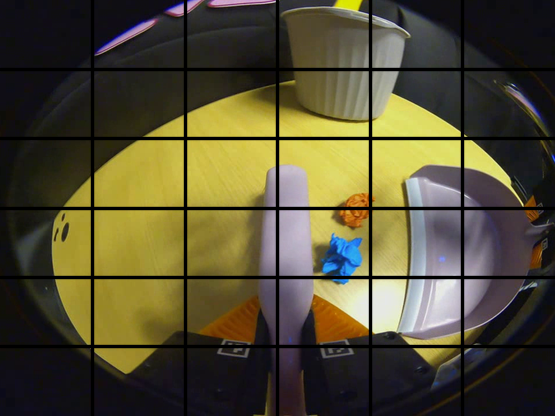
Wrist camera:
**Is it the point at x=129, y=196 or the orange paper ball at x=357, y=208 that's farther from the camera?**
point at x=129, y=196

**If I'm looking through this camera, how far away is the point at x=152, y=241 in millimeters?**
167

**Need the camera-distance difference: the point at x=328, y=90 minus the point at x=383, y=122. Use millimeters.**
-35

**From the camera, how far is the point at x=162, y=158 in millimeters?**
228

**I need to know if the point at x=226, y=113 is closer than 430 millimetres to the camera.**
Yes

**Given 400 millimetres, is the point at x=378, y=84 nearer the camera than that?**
Yes

